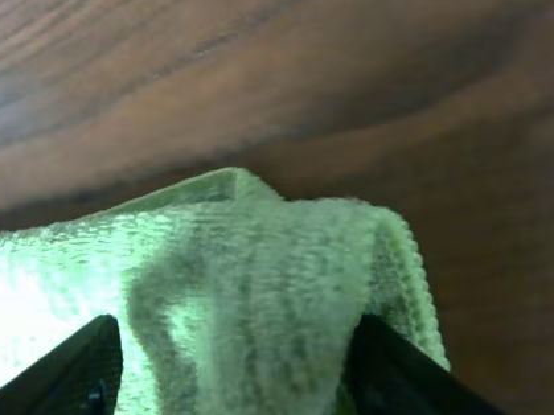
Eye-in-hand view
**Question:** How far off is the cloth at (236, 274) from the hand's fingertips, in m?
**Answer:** 0.018 m

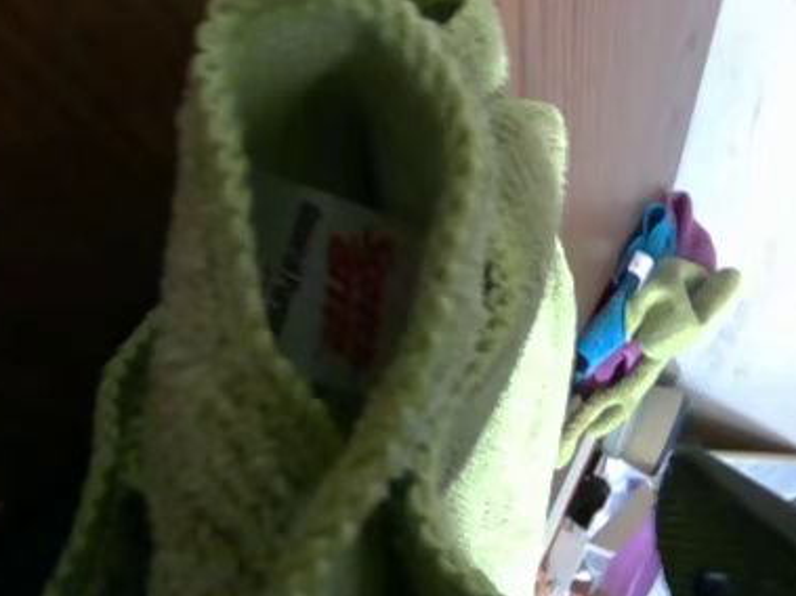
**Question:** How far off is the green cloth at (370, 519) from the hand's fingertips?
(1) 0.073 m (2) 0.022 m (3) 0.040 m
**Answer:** 3

